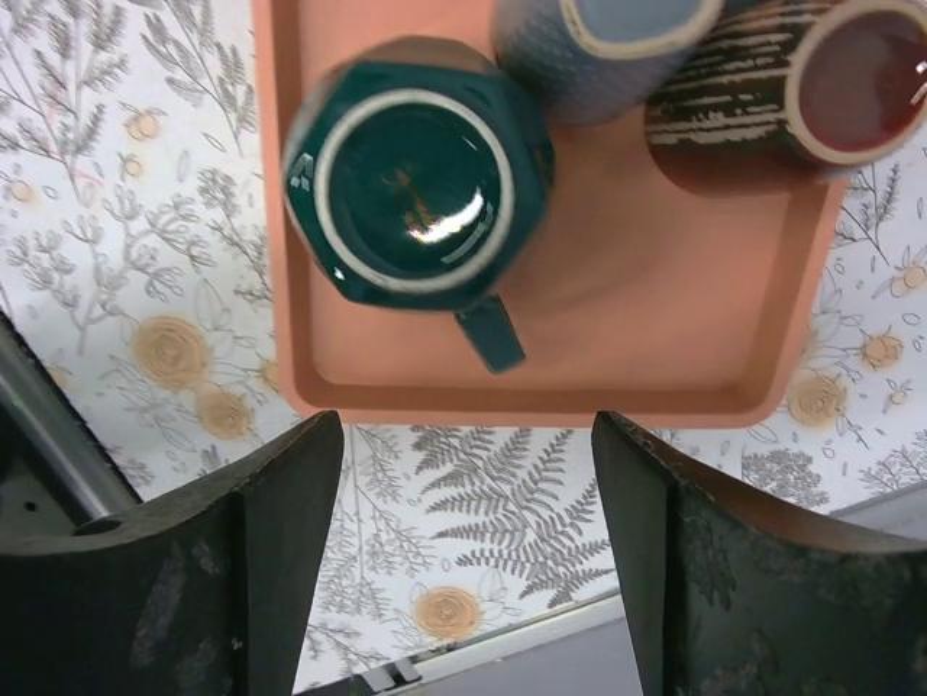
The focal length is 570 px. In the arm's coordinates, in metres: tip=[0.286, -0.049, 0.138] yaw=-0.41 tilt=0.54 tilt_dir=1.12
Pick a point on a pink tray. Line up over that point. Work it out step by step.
Pink tray: pixel (658, 300)
Going straight down, the gripper lands at: (459, 303)
Offset right in the picture ≈ 0.091 m
Offset up in the picture ≈ 0.005 m
Picture right, in the arm's axes = (cos(yaw), sin(yaw)) = (cos(-0.41), sin(-0.41)) = (0.917, -0.399)
Picture up, in the arm's axes = (-sin(yaw), cos(yaw)) = (0.399, 0.917)
Move = offset right * picture right + offset up * picture up = 0.091 * (0.917, -0.399) + 0.005 * (0.399, 0.917) = (0.085, -0.032) m
Goal = tip + move = (0.286, -0.049) + (0.085, -0.032) = (0.371, -0.081) m
Length of the move = sqrt(0.085^2 + (-0.032)^2) = 0.091 m
Lined up before the move (within 0.02 m)? 0.091 >= 0.02, so no
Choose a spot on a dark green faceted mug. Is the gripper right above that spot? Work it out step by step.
Dark green faceted mug: pixel (420, 152)
Going straight down, the gripper lands at: (459, 303)
Offset right in the picture ≈ -0.008 m
Offset up in the picture ≈ 0.069 m
Picture right, in the arm's axes = (cos(yaw), sin(yaw)) = (cos(-0.41), sin(-0.41)) = (0.917, -0.399)
Picture up, in the arm's axes = (-sin(yaw), cos(yaw)) = (0.399, 0.917)
Move = offset right * picture right + offset up * picture up = -0.008 * (0.917, -0.399) + 0.069 * (0.399, 0.917) = (0.020, 0.066) m
Goal = tip + move = (0.286, -0.049) + (0.020, 0.066) = (0.306, 0.017) m
Length of the move = sqrt(0.020^2 + 0.066^2) = 0.069 m
Lined up (within 0.02 m)? 0.069 >= 0.02, so no
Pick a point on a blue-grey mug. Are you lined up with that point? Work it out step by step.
Blue-grey mug: pixel (590, 58)
Going straight down, the gripper lands at: (459, 303)
Offset right in the picture ≈ 0.034 m
Offset up in the picture ≈ 0.091 m
Picture right, in the arm's axes = (cos(yaw), sin(yaw)) = (cos(-0.41), sin(-0.41)) = (0.917, -0.399)
Picture up, in the arm's axes = (-sin(yaw), cos(yaw)) = (0.399, 0.917)
Move = offset right * picture right + offset up * picture up = 0.034 * (0.917, -0.399) + 0.091 * (0.399, 0.917) = (0.067, 0.070) m
Goal = tip + move = (0.286, -0.049) + (0.067, 0.070) = (0.353, 0.021) m
Length of the move = sqrt(0.067^2 + 0.070^2) = 0.097 m
Lined up (within 0.02 m)? 0.097 >= 0.02, so no
